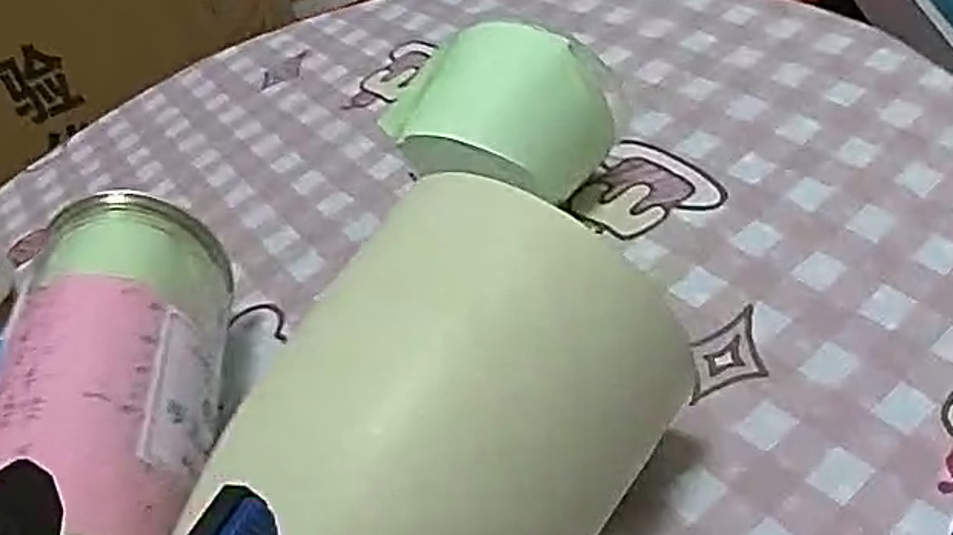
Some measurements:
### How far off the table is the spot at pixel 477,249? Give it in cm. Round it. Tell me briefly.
It's 8 centimetres up.

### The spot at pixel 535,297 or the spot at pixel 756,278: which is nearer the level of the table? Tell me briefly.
It's the spot at pixel 756,278.

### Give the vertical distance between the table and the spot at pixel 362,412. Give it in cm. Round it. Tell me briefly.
It's 7 centimetres up.

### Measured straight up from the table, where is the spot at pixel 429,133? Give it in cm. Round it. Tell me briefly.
It's 5 centimetres up.

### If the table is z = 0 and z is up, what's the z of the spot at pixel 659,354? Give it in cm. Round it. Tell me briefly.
It's 5 centimetres up.

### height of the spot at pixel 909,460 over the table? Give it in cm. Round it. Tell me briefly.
Its height is 0 centimetres.

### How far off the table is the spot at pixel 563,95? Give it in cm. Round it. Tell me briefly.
Its height is 4 centimetres.

